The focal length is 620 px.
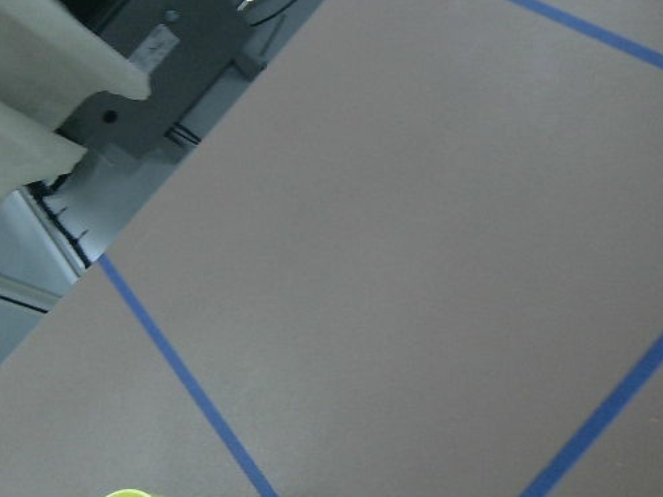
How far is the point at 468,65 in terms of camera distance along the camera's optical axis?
0.475 meters

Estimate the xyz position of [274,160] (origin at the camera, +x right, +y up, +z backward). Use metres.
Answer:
(-0.049, 0.076, -0.527)

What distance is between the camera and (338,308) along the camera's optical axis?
45.6 cm

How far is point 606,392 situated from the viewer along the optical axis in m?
0.363

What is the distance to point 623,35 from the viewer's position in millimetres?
429

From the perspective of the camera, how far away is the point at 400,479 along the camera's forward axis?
398 millimetres

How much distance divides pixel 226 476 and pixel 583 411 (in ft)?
0.822

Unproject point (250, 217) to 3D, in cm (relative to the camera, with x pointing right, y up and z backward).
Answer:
(-6.8, 2.6, -51.7)

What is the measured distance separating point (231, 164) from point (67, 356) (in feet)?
0.736

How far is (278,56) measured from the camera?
56.2cm

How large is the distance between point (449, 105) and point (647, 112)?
0.138 meters

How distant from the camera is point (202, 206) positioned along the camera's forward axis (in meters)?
0.544

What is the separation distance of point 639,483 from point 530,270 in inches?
5.42

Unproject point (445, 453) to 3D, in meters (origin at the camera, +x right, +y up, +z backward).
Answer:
(0.072, -0.129, -0.391)

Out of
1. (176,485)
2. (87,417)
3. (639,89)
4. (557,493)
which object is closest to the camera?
(557,493)

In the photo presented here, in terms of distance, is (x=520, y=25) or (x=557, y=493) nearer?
(x=557, y=493)

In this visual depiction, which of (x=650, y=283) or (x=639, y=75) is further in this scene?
(x=639, y=75)

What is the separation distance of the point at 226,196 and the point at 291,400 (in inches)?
7.43

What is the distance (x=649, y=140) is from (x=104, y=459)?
0.469 meters

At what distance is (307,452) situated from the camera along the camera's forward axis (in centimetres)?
43.1

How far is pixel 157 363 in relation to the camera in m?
0.509

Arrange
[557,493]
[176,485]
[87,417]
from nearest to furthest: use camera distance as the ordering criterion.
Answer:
[557,493] < [176,485] < [87,417]
